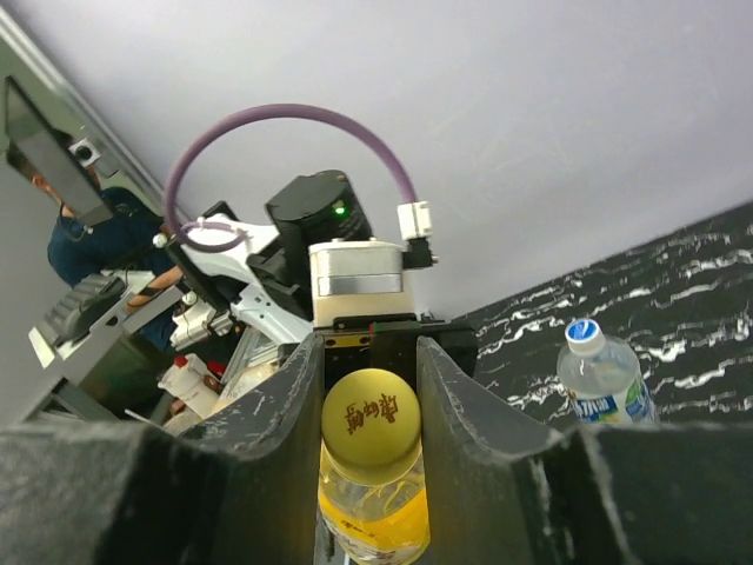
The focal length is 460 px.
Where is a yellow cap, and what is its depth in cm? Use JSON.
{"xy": [370, 411], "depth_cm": 12.5}
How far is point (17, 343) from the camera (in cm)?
197.8
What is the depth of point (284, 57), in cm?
68.8
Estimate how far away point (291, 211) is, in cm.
29.7
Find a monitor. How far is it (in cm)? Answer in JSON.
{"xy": [27, 128], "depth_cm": 67.0}
